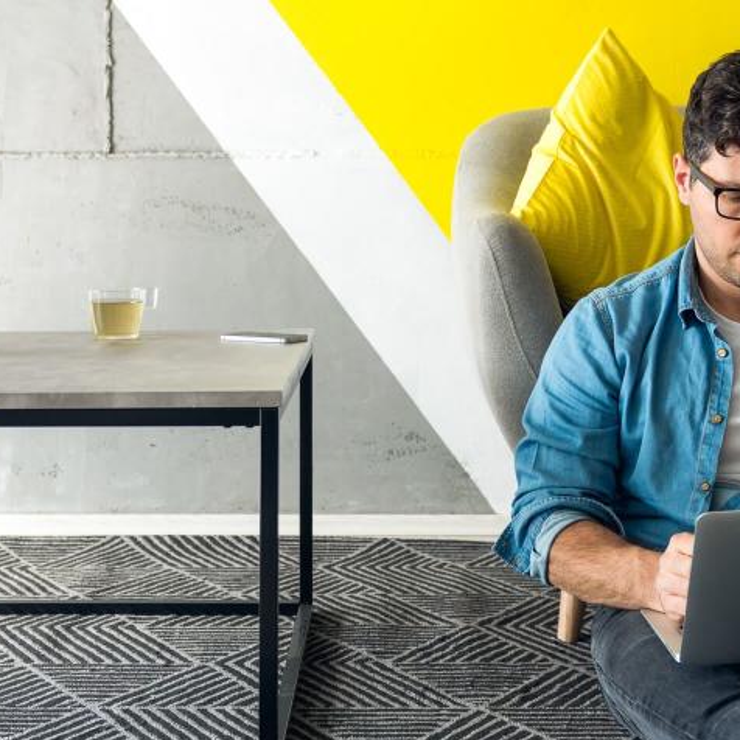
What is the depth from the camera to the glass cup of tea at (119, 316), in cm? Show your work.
Opposite edges: (89, 301), (156, 301)
True size across the line of sight ≈ 10.0 cm
Apparent size = 156 - 89 = 67 px
Focal length ≈ 1510 px
Distance from the camera = focal length * true size / apparent size = 1510 * 10.0 / 67 = 225.4 cm
